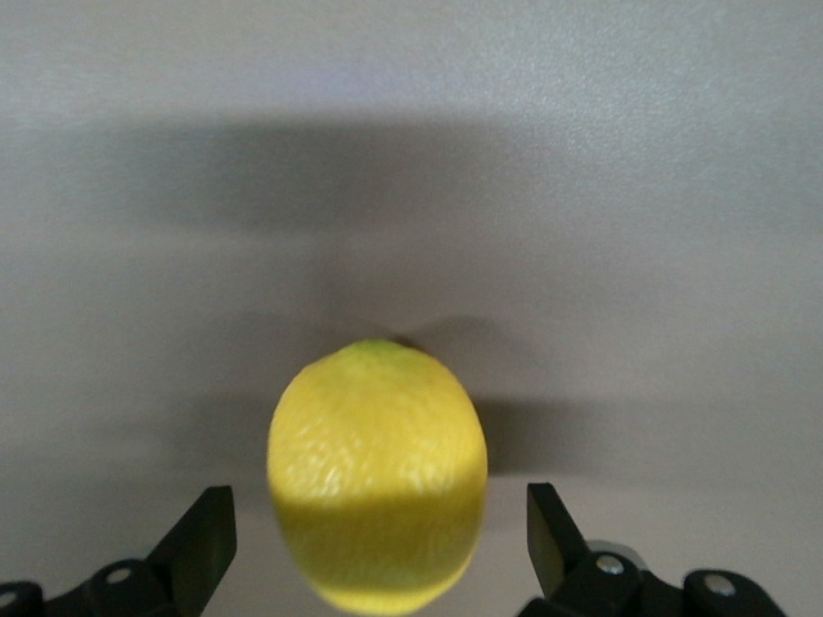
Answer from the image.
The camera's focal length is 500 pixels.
1. Distance between end-effector fingertips and the lemon @ 378,444? Reply in plain English.
That's about 45 mm.
